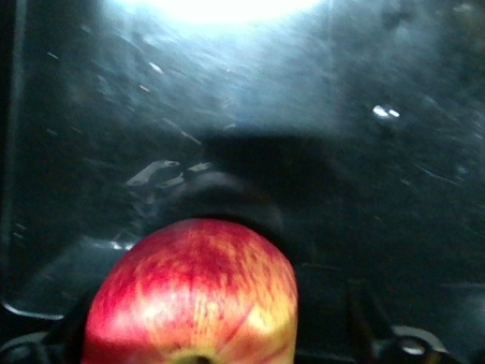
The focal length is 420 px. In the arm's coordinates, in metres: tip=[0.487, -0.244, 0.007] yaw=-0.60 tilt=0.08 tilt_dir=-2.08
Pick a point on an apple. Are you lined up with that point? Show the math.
Apple: pixel (193, 310)
Going straight down, the gripper lands at: (231, 293)
Error right in the picture ≈ -0.007 m
Error up in the picture ≈ 0.021 m (measured in the arm's xy plane; from this camera angle, the point appears below the landing spot)
Picture right, in the arm's axes = (cos(yaw), sin(yaw)) = (cos(-0.60), sin(-0.60)) = (0.825, -0.565)
Picture up, in the arm's axes = (-sin(yaw), cos(yaw)) = (0.565, 0.825)
Move = error right · picture right + error up · picture up = -0.007 · (0.825, -0.565) + 0.021 · (0.565, 0.825) = (0.006, 0.021) m
New position = tip + move = (0.487, -0.244) + (0.006, 0.021) = (0.493, -0.223) m
Distance to move = √(0.006² + 0.021²) = 0.022 m
Lined up (within 0.02 m)? 0.022 ≥ 0.02, so no
